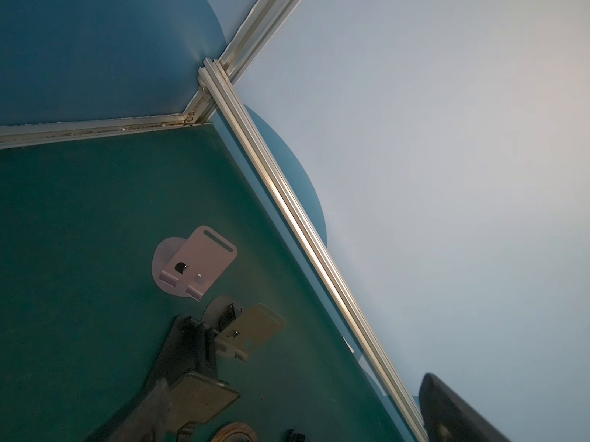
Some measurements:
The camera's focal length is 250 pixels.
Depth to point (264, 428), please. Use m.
0.345
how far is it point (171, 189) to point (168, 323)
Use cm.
18.8
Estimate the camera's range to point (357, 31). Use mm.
386
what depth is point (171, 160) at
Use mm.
413
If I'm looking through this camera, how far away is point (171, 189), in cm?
39.0
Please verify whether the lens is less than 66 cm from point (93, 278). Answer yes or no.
yes
